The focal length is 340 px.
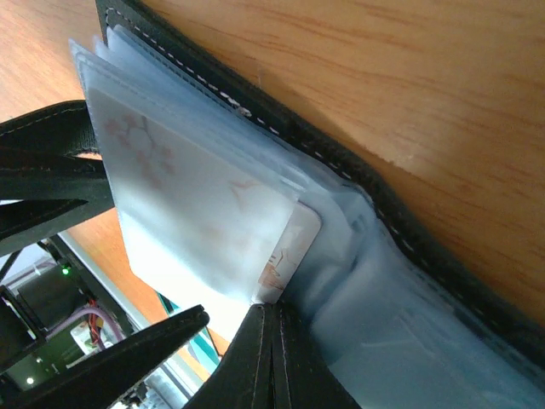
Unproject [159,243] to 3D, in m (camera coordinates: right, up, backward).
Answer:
(-0.036, -0.013, -0.108)

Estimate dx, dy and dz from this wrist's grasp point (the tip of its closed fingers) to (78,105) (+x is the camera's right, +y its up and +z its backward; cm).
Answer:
(-6.2, 6.5, -1.1)

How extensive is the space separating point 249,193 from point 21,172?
6.0cm

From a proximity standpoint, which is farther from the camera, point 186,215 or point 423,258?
point 186,215

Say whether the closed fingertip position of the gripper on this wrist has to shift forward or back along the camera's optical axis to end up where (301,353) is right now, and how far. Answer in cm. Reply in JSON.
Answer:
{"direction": "back", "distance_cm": 3.1}

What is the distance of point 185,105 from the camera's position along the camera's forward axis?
0.210 ft

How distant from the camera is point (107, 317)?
1.284ft

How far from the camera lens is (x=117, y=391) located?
0.068 meters

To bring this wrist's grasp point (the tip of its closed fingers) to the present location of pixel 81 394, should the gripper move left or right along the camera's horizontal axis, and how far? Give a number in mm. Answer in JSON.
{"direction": "left", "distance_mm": 37}

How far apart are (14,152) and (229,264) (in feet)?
0.197

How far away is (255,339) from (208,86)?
2.06 inches

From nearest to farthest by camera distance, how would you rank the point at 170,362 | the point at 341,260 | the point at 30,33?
1. the point at 341,260
2. the point at 30,33
3. the point at 170,362

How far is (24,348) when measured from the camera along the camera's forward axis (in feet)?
1.172

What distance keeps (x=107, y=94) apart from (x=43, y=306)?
0.410 metres

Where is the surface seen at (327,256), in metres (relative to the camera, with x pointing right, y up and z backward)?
(0.011, -0.010, -0.063)

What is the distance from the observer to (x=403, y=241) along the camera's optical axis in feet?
0.163

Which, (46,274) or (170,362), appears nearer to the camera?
(170,362)

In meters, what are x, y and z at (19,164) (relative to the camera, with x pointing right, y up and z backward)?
(-0.062, 0.009, -0.081)

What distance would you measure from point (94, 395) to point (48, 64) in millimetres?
127

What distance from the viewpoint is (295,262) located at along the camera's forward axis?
70 millimetres

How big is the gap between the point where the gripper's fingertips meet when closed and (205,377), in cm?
19.2

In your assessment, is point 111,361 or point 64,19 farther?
point 64,19

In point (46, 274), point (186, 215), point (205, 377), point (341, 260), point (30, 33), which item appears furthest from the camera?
point (46, 274)

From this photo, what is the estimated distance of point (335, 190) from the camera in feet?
0.176

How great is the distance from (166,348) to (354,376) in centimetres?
4.4

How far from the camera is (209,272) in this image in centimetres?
9.8

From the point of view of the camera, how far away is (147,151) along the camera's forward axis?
0.257ft
